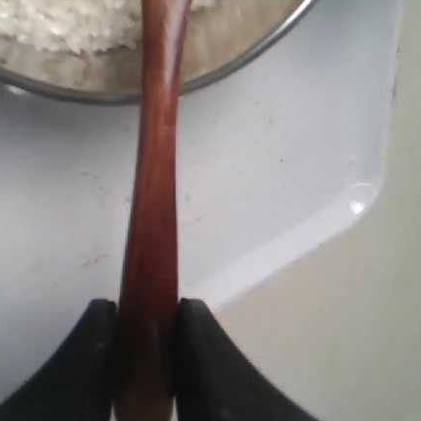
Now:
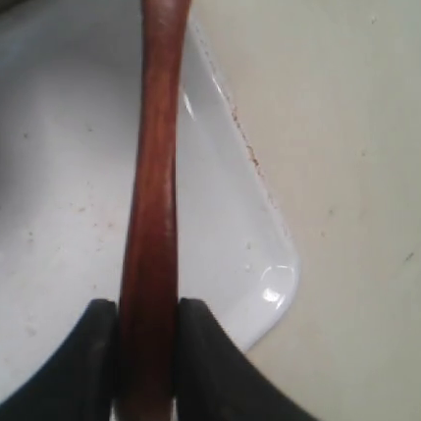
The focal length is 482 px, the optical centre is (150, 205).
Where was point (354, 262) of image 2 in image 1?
[408, 191]
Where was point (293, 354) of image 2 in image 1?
[338, 255]
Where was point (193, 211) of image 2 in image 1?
[330, 122]
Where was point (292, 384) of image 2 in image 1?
[327, 277]
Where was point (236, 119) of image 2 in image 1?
[394, 46]
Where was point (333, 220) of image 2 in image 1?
[411, 153]
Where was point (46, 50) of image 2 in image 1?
out of view
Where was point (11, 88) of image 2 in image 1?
out of view
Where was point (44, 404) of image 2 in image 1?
on the gripper
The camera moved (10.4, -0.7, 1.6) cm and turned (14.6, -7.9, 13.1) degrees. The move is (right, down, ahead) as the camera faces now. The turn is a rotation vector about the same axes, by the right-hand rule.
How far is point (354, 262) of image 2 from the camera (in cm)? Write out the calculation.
Same point in image 1: (408, 191)
Lens distortion: small
With the camera's turn undone = (408, 191) rotated by (-14.6, 7.9, -13.1) degrees = (507, 246)
Disparity in x = 507 - 354 = 153 px
Pixels from centre = 507 - 150 = 357 px
Depth = (focal length * move right - pixels from centre * move ahead) / disparity = (482 * 10.4 - 357 * 1.6) / 153 = (5012.8 - 571.2) / 153 = 4441.6 / 153 = 29.0 cm
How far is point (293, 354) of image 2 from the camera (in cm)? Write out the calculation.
Same point in image 1: (338, 255)
Lens distortion: small
With the camera's turn undone = (338, 255) rotated by (-14.6, 7.9, -13.1) degrees = (454, 334)
Disparity in x = 454 - 293 = 161 px
Pixels from centre = 454 - 150 = 304 px
Depth = (focal length * move right - pixels from centre * move ahead) / disparity = (482 * 10.4 - 304 * 1.6) / 161 = (5012.8 - 486.4) / 161 = 4526.4 / 161 = 28.1 cm
